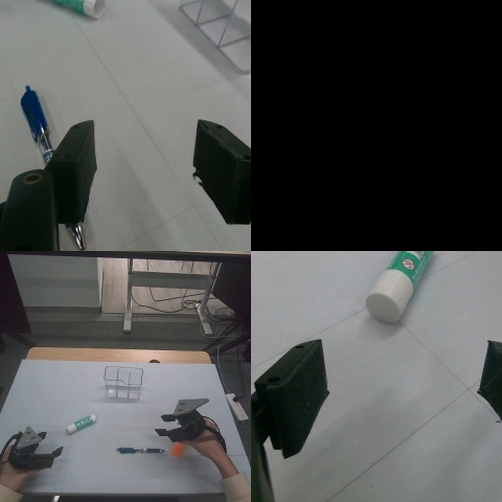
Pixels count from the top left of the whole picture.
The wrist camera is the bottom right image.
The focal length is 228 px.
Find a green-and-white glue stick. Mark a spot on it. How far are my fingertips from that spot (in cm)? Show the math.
Where the fingertips would meet: at (399, 366), depth ≈ 10.8 cm
Green-and-white glue stick: at (397, 285), depth ≈ 14.9 cm
Forward = object depth - fingertip depth = 14.9 - 10.8 = 4.1 cm
Right of the fingertips ≈ 0.1 cm
Down from the fingertips ≈ -5.5 cm
Straight-line distance = √(forward² + right² + down²) = √(4.1² + 0.1² + (-5.5)²) = 6.9 cm
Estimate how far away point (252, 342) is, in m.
0.154
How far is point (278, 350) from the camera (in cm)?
15.1
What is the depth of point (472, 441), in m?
0.124
